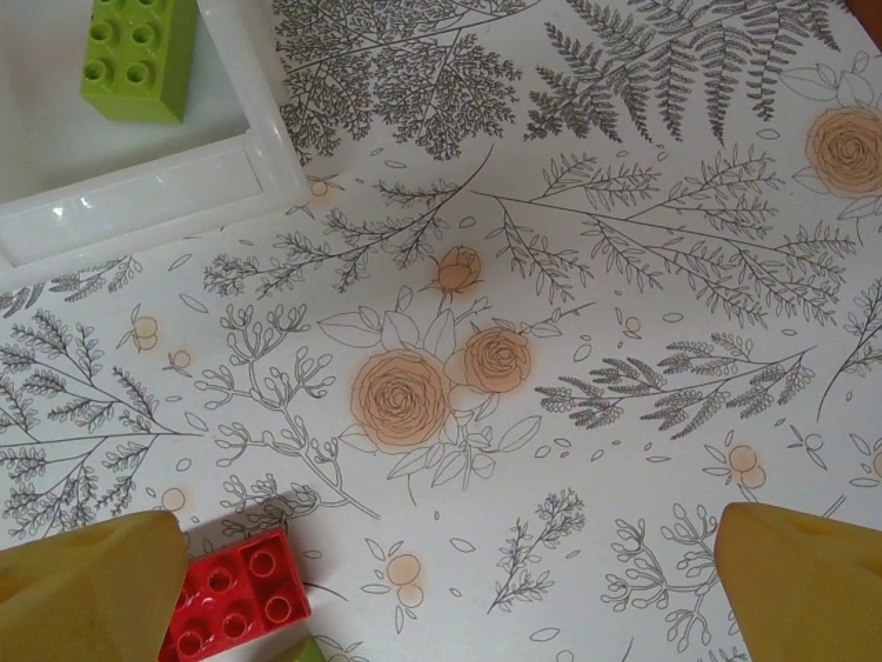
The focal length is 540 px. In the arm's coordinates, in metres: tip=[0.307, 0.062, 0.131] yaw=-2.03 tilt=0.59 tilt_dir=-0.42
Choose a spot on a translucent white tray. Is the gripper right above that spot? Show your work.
Translucent white tray: at (97, 189)
Where the gripper would land: (456, 469)
Offset right in the picture ≈ -0.118 m
Offset up in the picture ≈ 0.097 m
Picture right, in the arm's axes = (cos(yaw), sin(yaw)) = (cos(-2.03), sin(-2.03)) = (-0.443, -0.896)
Picture up, in the arm's axes = (-sin(yaw), cos(yaw)) = (0.896, -0.443)
Move = offset right × picture right + offset up × picture up = -0.118 × (-0.443, -0.896) + 0.097 × (0.896, -0.443) = (0.139, 0.063) m
Goal = tip + move = (0.307, 0.062) + (0.139, 0.063) = (0.446, 0.125) m
Length of the move = √(0.139² + 0.063²) = 0.153 m
Lined up (within 0.02 m)? 0.153 ≥ 0.02, so no
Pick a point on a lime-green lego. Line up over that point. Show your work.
Lime-green lego: at (139, 54)
Where the gripper would land: (456, 469)
Offset right in the picture ≈ -0.120 m
Offset up in the picture ≈ 0.162 m
Picture right, in the arm's axes = (cos(yaw), sin(yaw)) = (cos(-2.03), sin(-2.03)) = (-0.443, -0.896)
Picture up, in the arm's axes = (-sin(yaw), cos(yaw)) = (0.896, -0.443)
Move = offset right × picture right + offset up × picture up = -0.120 × (-0.443, -0.896) + 0.162 × (0.896, -0.443) = (0.198, 0.036) m
Goal = tip + move = (0.307, 0.062) + (0.198, 0.036) = (0.505, 0.098) m
Length of the move = √(0.198² + 0.036²) = 0.201 m
Lined up to begin with (within 0.02 m)? 0.201 ≥ 0.02, so no
